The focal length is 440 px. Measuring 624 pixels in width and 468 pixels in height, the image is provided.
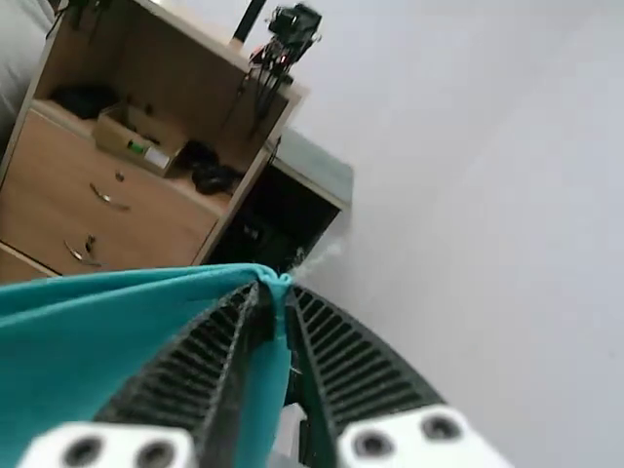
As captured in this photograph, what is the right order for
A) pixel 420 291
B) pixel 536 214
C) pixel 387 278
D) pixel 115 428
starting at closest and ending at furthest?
pixel 115 428 → pixel 536 214 → pixel 420 291 → pixel 387 278

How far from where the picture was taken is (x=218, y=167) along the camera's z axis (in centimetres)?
108.3

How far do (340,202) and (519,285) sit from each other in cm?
49.3

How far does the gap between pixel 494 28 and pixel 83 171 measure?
122.1cm

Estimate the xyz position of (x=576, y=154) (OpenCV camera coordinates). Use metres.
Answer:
(0.556, -0.151, 0.913)

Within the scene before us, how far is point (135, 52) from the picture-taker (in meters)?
1.029

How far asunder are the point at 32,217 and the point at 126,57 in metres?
0.426

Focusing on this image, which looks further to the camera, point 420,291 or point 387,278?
point 387,278

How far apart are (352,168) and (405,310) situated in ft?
1.861

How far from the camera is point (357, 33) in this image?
4.453ft

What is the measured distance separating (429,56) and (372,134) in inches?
11.37

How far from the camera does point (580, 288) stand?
695mm

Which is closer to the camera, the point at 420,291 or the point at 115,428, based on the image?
the point at 115,428

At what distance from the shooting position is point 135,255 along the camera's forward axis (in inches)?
41.02

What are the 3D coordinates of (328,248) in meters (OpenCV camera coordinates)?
(0.073, 0.067, 1.467)

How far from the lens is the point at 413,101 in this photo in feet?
4.690

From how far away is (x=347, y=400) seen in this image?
0.086 metres

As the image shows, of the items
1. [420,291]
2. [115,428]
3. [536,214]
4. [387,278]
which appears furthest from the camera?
[387,278]

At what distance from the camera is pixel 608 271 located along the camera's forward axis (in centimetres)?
66.5

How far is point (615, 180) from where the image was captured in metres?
0.772

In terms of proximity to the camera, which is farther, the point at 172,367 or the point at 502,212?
the point at 502,212

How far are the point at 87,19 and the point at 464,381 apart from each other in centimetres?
99.2

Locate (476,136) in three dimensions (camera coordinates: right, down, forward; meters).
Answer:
(0.540, -0.289, 1.410)
